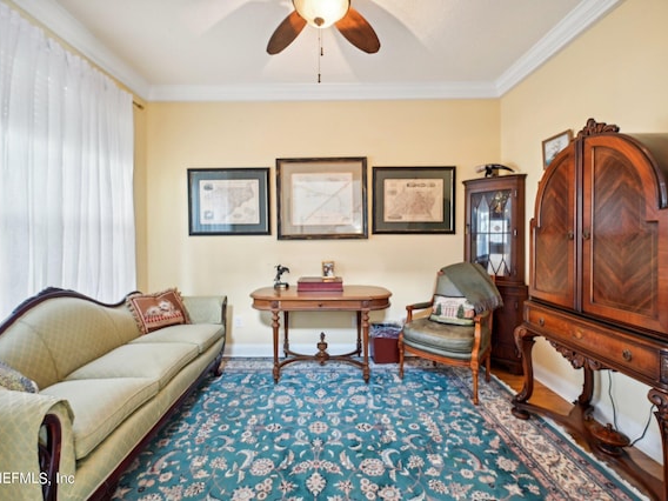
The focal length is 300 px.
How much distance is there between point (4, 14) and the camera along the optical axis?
159cm

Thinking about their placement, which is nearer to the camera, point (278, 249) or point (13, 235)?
point (13, 235)

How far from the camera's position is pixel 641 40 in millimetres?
1881

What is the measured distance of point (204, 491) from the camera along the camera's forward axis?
4.85 feet

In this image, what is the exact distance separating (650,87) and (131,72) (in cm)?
395

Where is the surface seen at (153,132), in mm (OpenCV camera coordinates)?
(-1946, -1269, 3098)

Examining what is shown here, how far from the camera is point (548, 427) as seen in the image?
2045 mm

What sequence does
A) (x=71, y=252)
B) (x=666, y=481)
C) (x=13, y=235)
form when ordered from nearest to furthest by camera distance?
(x=666, y=481) → (x=13, y=235) → (x=71, y=252)

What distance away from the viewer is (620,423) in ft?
6.60

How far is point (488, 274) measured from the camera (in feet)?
9.51

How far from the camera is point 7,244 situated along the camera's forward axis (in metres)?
1.61

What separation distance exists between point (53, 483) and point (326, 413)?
59.8 inches

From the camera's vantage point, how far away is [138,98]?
293 cm

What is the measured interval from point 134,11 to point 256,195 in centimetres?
166

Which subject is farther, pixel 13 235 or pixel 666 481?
pixel 13 235

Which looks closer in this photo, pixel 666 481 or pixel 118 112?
pixel 666 481

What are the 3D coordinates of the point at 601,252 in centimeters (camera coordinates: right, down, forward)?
(136, 1, 158)

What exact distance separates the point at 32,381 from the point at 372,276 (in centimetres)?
267

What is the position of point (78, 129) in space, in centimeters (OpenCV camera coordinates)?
(-188, -88, 209)

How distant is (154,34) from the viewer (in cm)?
223

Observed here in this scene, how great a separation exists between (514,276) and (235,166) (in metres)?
2.96

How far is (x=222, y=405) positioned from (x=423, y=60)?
3368 mm

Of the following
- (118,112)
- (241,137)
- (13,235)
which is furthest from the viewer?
(241,137)
